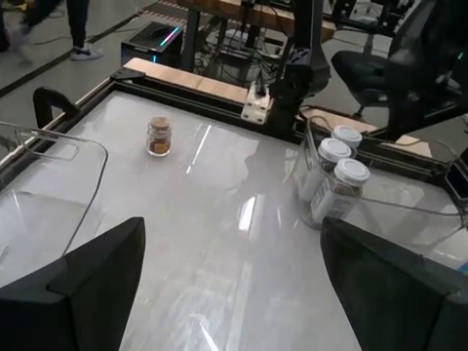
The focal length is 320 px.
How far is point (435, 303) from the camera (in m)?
0.060
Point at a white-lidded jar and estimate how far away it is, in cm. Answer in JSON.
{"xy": [334, 150], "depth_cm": 45.4}
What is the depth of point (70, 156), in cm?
52.0
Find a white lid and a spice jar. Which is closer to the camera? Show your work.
White lid: pixel (352, 172), depth ≈ 42.3 cm
Spice jar: pixel (159, 128), depth ≈ 52.4 cm
Depths: 42.3 < 52.4
Closer: white lid
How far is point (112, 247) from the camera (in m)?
0.079
